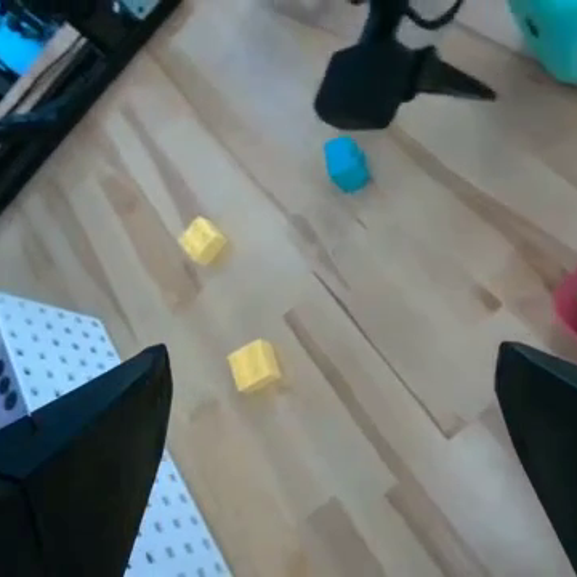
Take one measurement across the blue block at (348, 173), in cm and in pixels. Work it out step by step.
Real size ~ 4.4 cm
Edges: (338, 139), (354, 193)
Size in the image = sqrt((354 - 338)**2 + (193 - 139)**2) = 56 px
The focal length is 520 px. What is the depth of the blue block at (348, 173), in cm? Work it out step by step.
Distance from the camera = focal length * real size / size in the image = 520 * 4.4 / 56 = 40.9 cm
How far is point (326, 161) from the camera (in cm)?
41.1
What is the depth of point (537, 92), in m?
0.38
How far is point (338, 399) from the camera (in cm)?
38.7
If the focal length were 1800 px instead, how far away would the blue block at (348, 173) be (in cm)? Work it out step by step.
Distance from the camera = focal length * real size / size in the image = 1800 * 4.4 / 56 = 141.4 cm
